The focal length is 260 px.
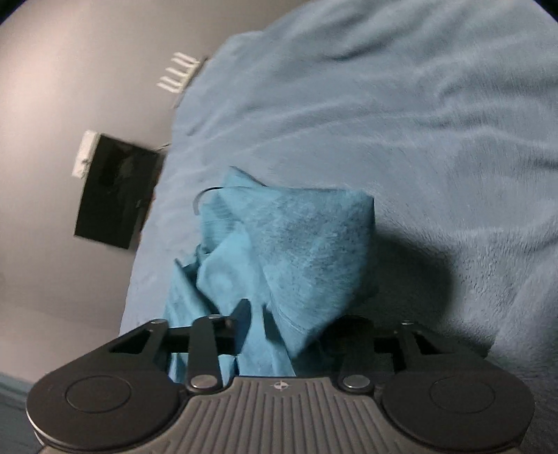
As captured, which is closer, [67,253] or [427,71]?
[427,71]

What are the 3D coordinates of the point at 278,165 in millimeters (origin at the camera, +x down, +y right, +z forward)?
(-108, -4, 341)

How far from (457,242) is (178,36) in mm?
2343

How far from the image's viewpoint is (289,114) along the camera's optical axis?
0.345 m

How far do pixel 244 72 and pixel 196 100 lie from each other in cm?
34.4

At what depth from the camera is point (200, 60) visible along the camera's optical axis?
5.555 feet

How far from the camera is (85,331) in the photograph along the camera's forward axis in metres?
2.206

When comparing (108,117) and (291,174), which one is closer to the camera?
(291,174)

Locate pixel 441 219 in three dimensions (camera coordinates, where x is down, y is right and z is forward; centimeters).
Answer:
(-1.8, 11.1, 16.0)

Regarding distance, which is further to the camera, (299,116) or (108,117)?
(108,117)

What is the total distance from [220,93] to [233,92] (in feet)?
0.319

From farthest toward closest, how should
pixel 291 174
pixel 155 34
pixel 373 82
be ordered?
pixel 155 34, pixel 291 174, pixel 373 82

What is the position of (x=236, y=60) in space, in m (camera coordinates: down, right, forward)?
(-0.483, -0.118, 0.559)

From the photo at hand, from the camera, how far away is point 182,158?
742 millimetres

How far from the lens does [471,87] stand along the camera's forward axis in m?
0.143

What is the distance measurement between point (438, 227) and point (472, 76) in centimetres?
13.7

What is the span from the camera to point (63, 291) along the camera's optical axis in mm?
1936

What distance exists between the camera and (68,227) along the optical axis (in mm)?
1778

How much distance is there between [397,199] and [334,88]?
17.6cm

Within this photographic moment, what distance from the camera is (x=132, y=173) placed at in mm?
1841

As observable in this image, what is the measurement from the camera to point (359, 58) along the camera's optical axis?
244 millimetres

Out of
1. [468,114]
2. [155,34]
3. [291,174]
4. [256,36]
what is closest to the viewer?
[468,114]

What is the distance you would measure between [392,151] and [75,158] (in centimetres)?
234.4
